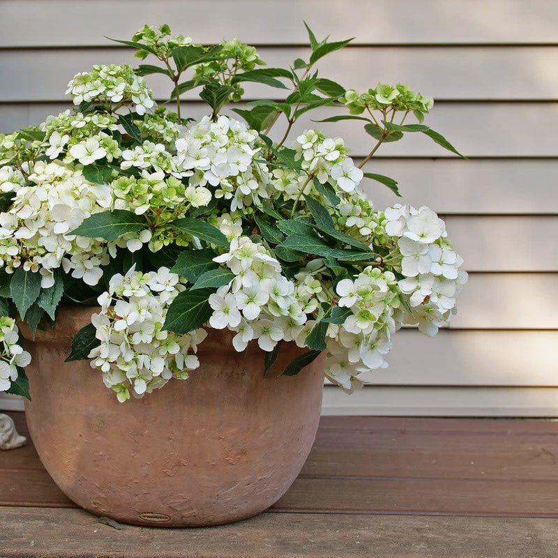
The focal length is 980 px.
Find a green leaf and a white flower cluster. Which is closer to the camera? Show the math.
Green leaf: pixel (426, 132), depth ≈ 142.8 cm
White flower cluster: pixel (141, 334), depth ≈ 129.0 cm
Depths: 129.0 < 142.8
Closer to the camera: white flower cluster
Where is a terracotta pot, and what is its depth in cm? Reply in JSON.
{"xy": [173, 432], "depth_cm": 141.3}
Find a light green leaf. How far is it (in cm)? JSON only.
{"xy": [110, 224], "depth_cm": 130.4}
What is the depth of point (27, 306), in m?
1.346
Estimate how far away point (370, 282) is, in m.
1.284
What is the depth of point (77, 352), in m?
1.356
